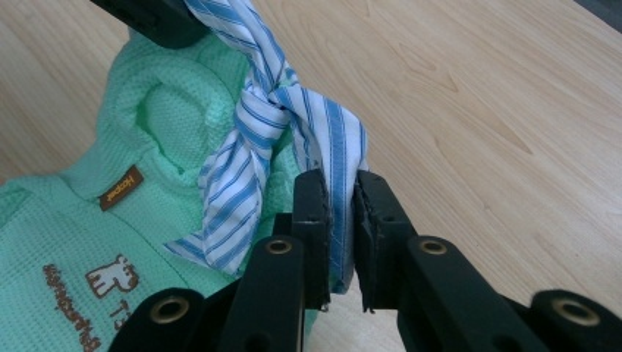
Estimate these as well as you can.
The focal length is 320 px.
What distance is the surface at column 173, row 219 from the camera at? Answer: 14.6 centimeters
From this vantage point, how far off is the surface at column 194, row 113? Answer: 11.1 centimeters
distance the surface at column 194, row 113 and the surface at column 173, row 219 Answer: 5.8 centimeters
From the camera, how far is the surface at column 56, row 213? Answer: 16.8 centimeters
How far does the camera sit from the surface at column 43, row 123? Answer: 20.3 centimeters
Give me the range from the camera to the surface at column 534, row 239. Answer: 20.7 centimeters
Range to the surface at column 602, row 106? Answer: 25.8 centimeters
